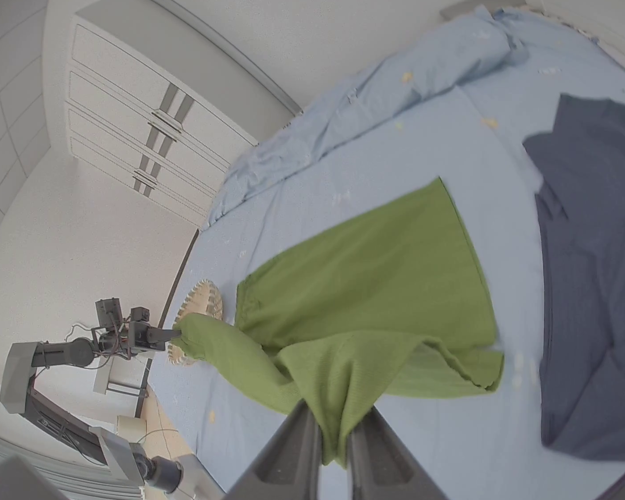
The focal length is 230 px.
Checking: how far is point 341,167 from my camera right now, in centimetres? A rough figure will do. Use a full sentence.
Relative to the camera, point 341,167 sits at a depth of 58 centimetres.
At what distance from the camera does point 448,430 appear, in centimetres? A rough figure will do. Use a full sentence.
Relative to the camera, point 448,430 sits at a depth of 17 centimetres.
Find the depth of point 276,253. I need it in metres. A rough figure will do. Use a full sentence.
Point 276,253 appears at a camera distance of 0.59 metres.
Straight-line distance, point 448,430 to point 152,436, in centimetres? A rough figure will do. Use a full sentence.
The vector from point 448,430 to point 152,436 has a length of 336 centimetres.
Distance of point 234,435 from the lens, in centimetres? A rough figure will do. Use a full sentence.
Point 234,435 is at a depth of 37 centimetres.
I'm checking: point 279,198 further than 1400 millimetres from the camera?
nope
